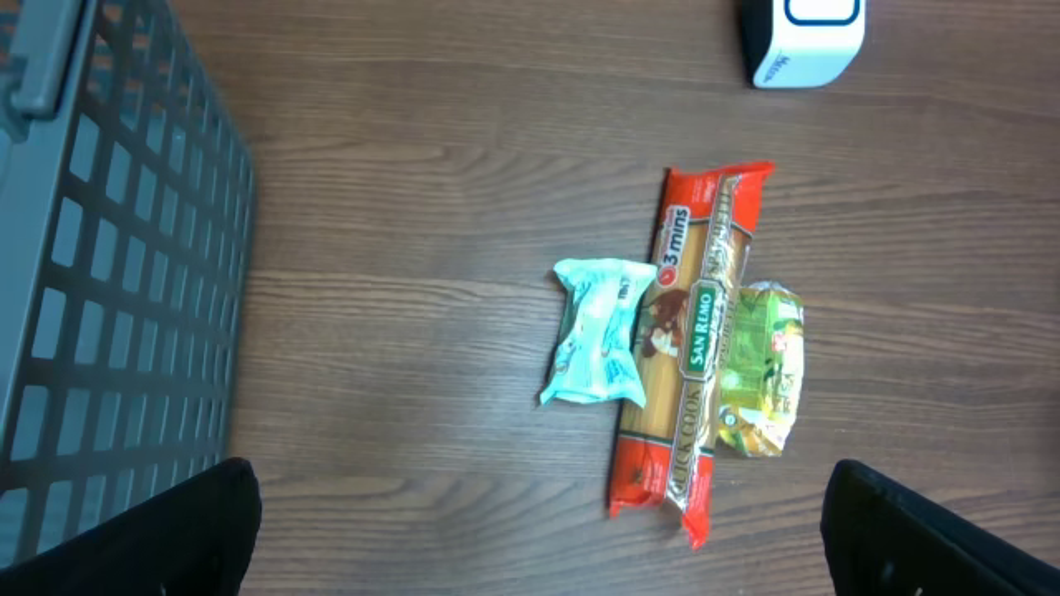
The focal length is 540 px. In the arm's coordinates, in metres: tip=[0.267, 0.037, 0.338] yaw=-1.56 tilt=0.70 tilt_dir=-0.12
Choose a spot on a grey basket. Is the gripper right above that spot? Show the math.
Grey basket: at (126, 171)
Going straight down, the gripper lands at: (483, 441)
Error right in the picture ≈ -0.180 m
Error up in the picture ≈ 0.127 m
Picture right, in the arm's axes = (cos(yaw), sin(yaw)) = (cos(-1.56), sin(-1.56)) = (0.011, -1.000)
Picture up, in the arm's axes = (-sin(yaw), cos(yaw)) = (1.000, 0.011)
Move = error right × picture right + error up × picture up = -0.180 × (0.011, -1.000) + 0.127 × (1.000, 0.011) = (0.125, 0.181) m
Target = tip + move = (0.267, 0.037) + (0.125, 0.181) = (0.392, 0.218) m
Distance to move = √(0.125² + 0.181²) = 0.220 m
Lined up (within 0.02 m)? 0.220 ≥ 0.02, so no
